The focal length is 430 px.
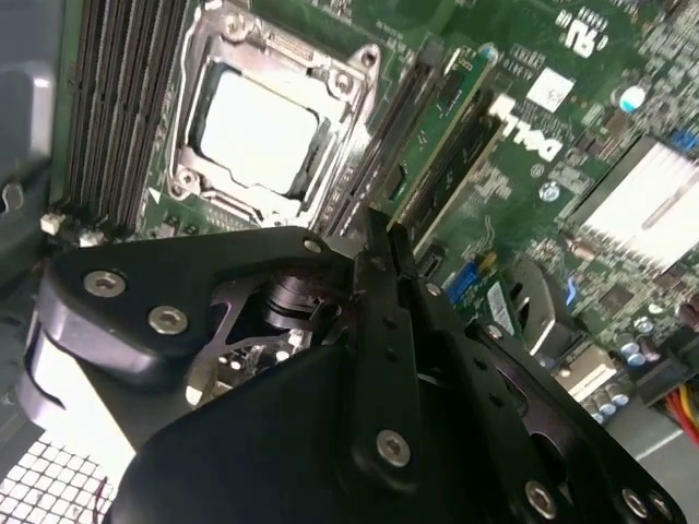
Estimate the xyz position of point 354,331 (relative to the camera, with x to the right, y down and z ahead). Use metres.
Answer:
(0.001, 0.015, 0.092)

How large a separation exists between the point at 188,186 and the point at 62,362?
5.59 inches

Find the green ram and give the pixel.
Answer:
[442,138]

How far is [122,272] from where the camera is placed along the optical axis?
3.06 inches

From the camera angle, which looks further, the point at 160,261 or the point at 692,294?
the point at 692,294

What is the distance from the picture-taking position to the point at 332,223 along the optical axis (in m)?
0.205

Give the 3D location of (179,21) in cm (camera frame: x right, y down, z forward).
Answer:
(-6.6, -9.3, 16.7)

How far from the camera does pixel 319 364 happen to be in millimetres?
84

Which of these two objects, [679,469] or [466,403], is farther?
[679,469]

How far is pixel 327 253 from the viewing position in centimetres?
12.3

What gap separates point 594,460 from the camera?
8.8 cm

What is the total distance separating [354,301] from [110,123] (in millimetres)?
158

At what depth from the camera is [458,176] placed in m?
0.160

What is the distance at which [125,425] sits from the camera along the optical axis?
2.58 inches

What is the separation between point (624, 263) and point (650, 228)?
2.8 cm

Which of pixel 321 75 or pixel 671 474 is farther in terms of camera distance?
pixel 671 474

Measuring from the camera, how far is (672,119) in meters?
0.163

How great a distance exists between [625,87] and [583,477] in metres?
0.141
